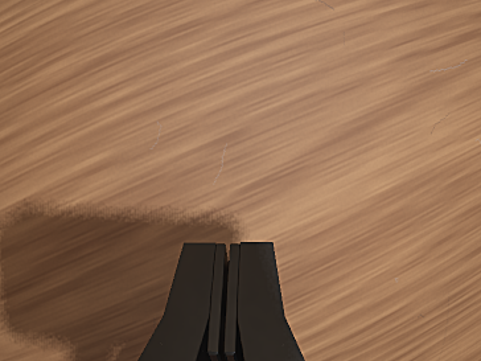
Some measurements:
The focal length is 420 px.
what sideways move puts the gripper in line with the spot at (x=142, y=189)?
Left: 2.5 cm.

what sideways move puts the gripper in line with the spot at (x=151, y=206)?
Left: 2.2 cm.

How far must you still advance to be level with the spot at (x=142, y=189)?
1.9 cm.

